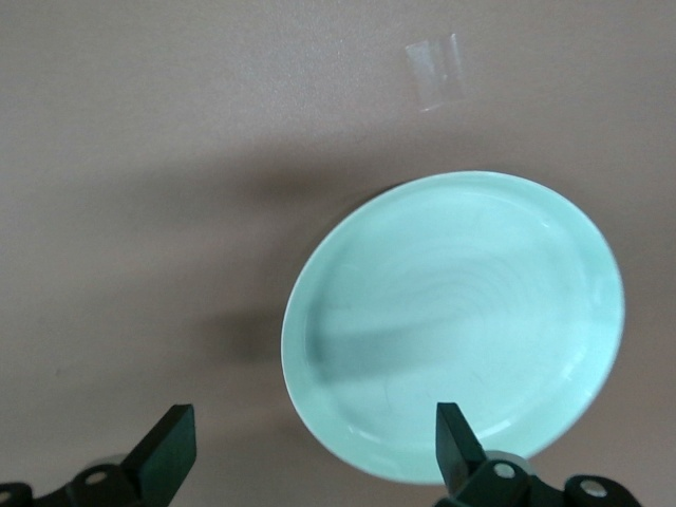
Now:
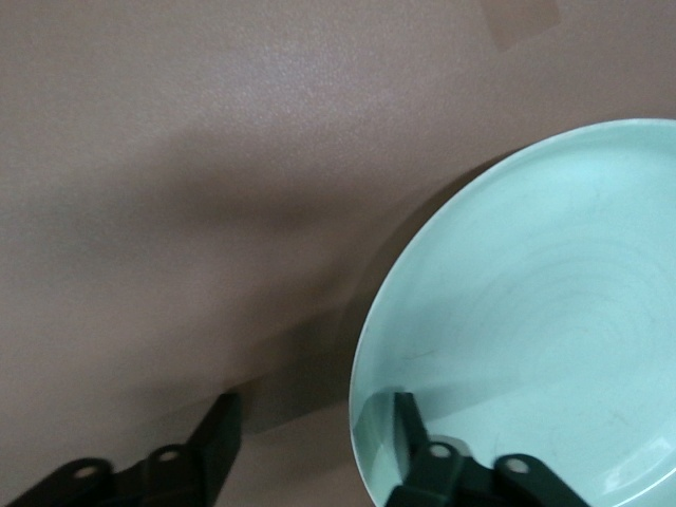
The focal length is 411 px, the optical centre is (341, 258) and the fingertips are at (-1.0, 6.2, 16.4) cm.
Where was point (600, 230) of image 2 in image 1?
[477, 242]
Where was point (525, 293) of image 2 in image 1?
[419, 275]
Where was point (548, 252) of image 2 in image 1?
[439, 250]
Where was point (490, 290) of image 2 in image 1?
[395, 269]
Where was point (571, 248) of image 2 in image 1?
[456, 250]
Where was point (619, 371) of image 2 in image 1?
[480, 343]
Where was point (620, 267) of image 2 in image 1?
[489, 270]
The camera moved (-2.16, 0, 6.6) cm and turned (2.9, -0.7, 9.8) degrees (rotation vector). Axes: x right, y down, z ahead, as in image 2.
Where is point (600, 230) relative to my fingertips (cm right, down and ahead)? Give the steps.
In image 1: (477, 242)
Lens distortion: small
Without the rotation = (477, 242) rotated by (-2.9, 0.7, -9.8) degrees = (479, 239)
Disparity in x = 479 - 600 = -121 px
Pixels from centre = 479 - 341 = 138 px
Depth = (focal length * move right - pixels from centre * move ahead) / disparity = (411 * (-2.16) - 138 * 6.6) / (-121) = (-887.76 - 910.8) / (-121) = -1798.56 / (-121) = 14.9 cm
Right of the camera = (x - centre x) * depth / focal length = (600 - 341) * 14.9 / 411 = 9.4 cm
Down from the camera = (y - centre y) * depth / focal length = (230 - 258) * 14.9 / 411 = -1.0 cm
Offset = (right, down, depth) - fingertips = (9.4, -1.0, 14.9) - (-1.0, 6.2, 16.4) = (10.4, -7.2, -1.5) cm
Between the fingers? no
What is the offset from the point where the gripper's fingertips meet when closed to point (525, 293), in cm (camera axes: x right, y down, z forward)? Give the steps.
In image 1: (419, 275)
Lens distortion: small
Without the rotation = (419, 275) rotated by (-2.9, 0.7, -9.8) degrees = (428, 282)
Disparity in x = 428 - 525 = -97 px
Pixels from centre = 428 - 341 = 87 px
Depth = (focal length * move right - pixels from centre * move ahead) / disparity = (411 * (-2.16) - 87 * 6.6) / (-97) = (-887.76 - 574.2) / (-97) = -1461.96 / (-97) = 15.1 cm
Right of the camera = (x - centre x) * depth / focal length = (525 - 341) * 15.1 / 411 = 6.8 cm
Down from the camera = (y - centre y) * depth / focal length = (293 - 258) * 15.1 / 411 = 1.3 cm
Offset = (right, down, depth) - fingertips = (6.8, 1.3, 15.1) - (-1.0, 6.2, 16.4) = (7.8, -4.9, -1.3) cm
Between the fingers? no
